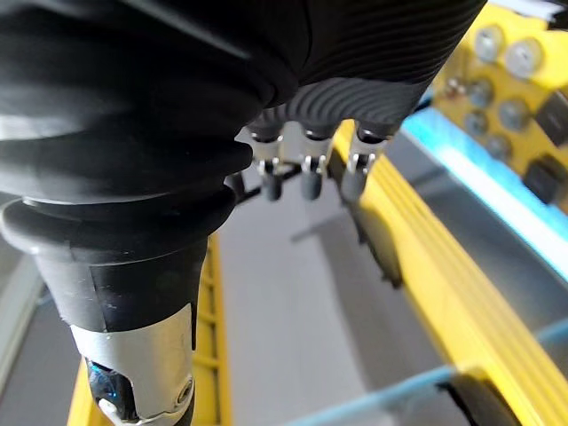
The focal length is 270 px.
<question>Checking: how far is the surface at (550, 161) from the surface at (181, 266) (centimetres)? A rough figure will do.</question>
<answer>about 94 centimetres</answer>
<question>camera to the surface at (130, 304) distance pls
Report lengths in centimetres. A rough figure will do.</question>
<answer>about 6 centimetres</answer>
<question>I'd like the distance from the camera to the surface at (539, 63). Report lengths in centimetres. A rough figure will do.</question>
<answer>about 59 centimetres</answer>
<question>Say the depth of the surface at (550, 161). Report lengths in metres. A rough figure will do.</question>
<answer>about 0.67 metres</answer>
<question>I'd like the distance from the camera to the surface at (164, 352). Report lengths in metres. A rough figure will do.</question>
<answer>about 0.07 metres</answer>
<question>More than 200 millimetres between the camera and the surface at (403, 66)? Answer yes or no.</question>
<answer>no</answer>
